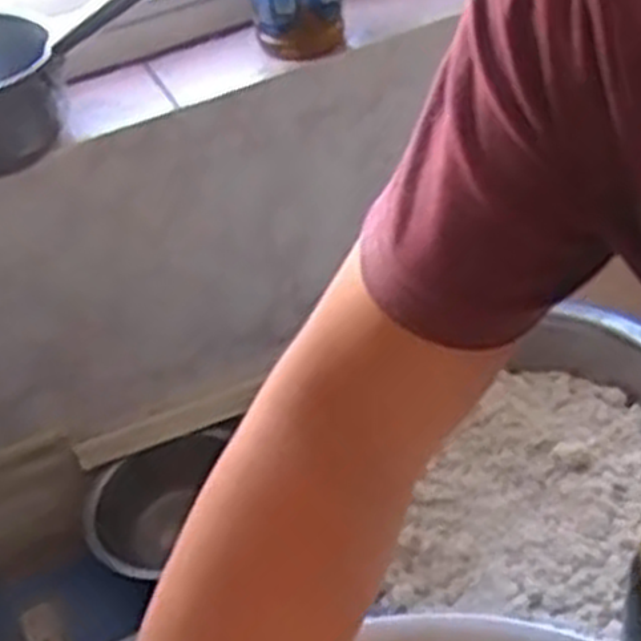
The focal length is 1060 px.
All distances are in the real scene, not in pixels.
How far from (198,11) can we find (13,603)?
1.935ft

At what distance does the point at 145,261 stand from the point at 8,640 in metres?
0.37

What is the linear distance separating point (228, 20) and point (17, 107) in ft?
0.89

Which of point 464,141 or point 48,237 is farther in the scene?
point 48,237

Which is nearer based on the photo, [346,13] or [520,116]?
[520,116]

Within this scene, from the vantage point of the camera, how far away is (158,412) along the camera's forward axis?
1101mm

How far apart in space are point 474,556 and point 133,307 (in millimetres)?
394

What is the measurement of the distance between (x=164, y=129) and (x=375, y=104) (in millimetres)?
190

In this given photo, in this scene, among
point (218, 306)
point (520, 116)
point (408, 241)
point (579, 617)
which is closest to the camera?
point (520, 116)

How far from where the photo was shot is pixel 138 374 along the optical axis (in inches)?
41.98

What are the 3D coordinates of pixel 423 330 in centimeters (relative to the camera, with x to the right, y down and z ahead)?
(3.8, 0.4, 38.8)

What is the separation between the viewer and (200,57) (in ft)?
3.27

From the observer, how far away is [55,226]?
0.95m

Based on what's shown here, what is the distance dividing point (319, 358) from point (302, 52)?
0.60 meters

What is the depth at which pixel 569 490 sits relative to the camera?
1013mm

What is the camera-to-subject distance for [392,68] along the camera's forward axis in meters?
0.95

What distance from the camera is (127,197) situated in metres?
0.95

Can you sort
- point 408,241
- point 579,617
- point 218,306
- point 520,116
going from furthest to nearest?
point 218,306 → point 579,617 → point 408,241 → point 520,116

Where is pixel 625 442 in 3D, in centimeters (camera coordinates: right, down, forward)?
(30.1, 12.0, 104.5)

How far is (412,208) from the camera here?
0.38m

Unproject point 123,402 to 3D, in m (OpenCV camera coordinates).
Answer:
(-0.196, 0.081, 1.082)

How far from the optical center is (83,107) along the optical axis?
3.160ft
